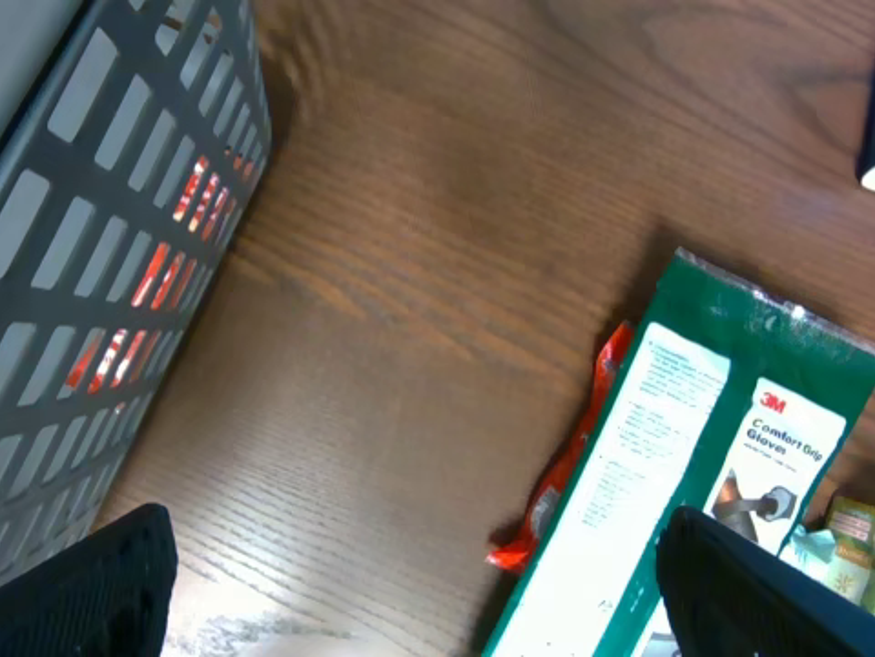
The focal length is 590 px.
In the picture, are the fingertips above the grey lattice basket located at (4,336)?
No.
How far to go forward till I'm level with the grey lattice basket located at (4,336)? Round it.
Something like 7 cm.
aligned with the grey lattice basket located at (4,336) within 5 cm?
No.
